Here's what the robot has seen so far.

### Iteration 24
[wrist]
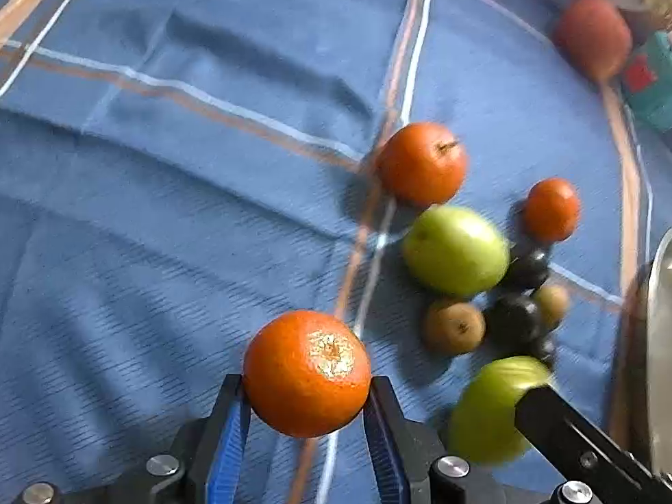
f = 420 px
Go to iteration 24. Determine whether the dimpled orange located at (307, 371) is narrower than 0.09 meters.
Yes.

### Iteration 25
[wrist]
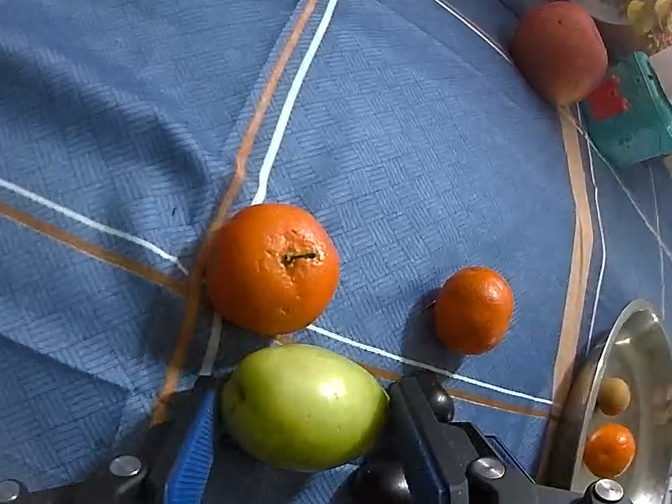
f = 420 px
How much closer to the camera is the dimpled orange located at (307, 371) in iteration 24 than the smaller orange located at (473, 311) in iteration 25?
0.045 meters.
